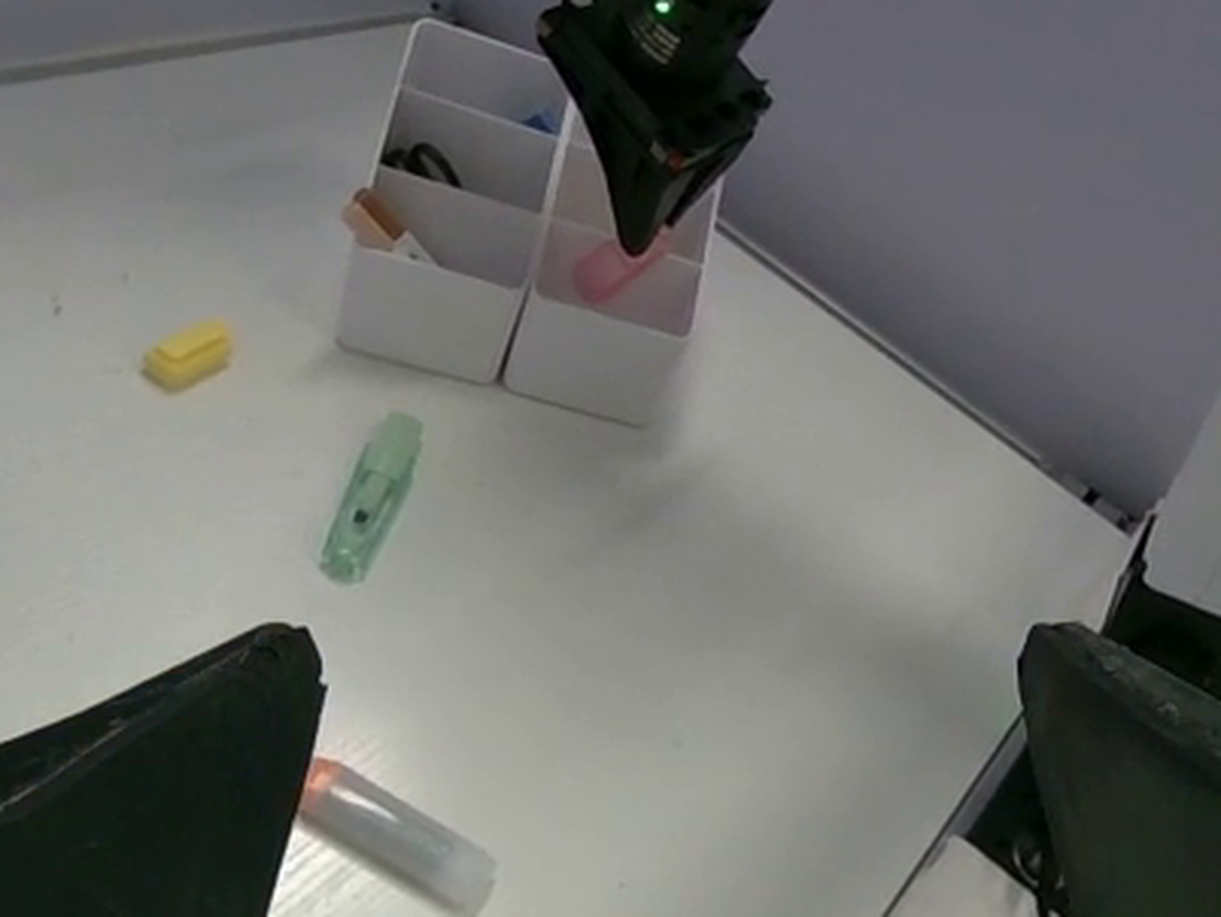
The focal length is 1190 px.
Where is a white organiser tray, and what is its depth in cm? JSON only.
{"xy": [493, 314], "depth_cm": 64.0}
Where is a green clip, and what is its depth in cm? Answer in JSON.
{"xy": [384, 475], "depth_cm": 58.8}
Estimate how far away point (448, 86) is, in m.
0.689
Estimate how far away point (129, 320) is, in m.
0.608
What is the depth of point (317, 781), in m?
0.462
